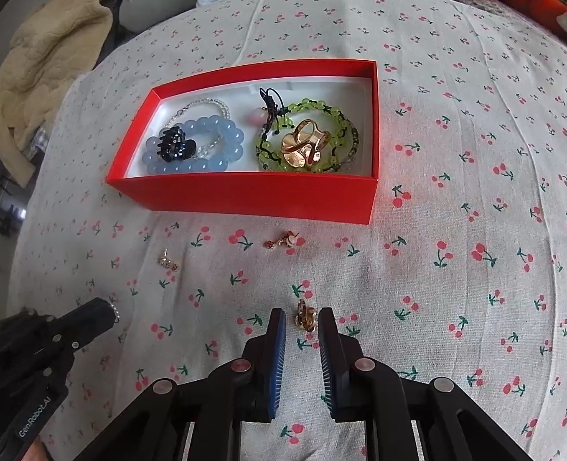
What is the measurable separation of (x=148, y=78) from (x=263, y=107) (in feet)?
0.974

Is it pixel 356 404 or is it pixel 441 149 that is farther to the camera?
pixel 441 149

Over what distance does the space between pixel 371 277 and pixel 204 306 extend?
10.3cm

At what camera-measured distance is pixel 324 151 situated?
136mm

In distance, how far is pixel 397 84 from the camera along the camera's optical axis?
0.183 meters

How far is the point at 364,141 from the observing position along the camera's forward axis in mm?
129

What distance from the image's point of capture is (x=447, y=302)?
11.7 cm

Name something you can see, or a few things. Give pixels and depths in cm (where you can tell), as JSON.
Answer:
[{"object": "small gold ring", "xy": [304, 316]}, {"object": "clear bead strand", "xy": [204, 105]}, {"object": "green bead bracelet", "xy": [344, 131]}, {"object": "red box", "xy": [259, 201], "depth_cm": 14.9}, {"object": "gold stud", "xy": [167, 262], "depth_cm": 17.3}, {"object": "blue bead bracelet", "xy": [202, 151]}]

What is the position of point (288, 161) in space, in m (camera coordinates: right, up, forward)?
(0.002, 0.037, 0.135)

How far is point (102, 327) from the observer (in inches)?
5.31

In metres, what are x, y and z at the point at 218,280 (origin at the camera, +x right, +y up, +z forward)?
(-0.041, -0.031, 0.158)

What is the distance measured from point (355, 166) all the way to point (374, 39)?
0.208 meters

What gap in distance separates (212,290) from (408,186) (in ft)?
0.471

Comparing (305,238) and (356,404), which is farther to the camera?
(305,238)

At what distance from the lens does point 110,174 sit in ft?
0.504

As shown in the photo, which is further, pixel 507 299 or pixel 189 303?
pixel 189 303

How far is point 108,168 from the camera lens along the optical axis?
0.237 metres

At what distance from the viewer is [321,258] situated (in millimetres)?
148
